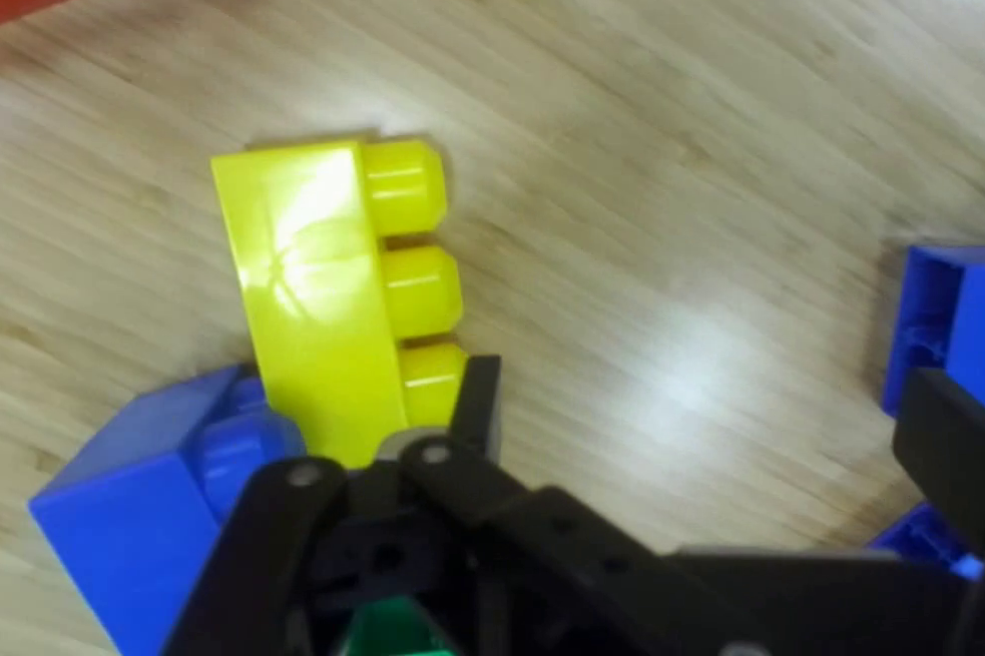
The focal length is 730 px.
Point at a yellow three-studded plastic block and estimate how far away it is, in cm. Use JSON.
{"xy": [332, 301], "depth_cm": 19.7}
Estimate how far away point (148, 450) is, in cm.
17.8
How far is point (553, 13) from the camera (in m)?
0.213
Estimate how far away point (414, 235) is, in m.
0.226
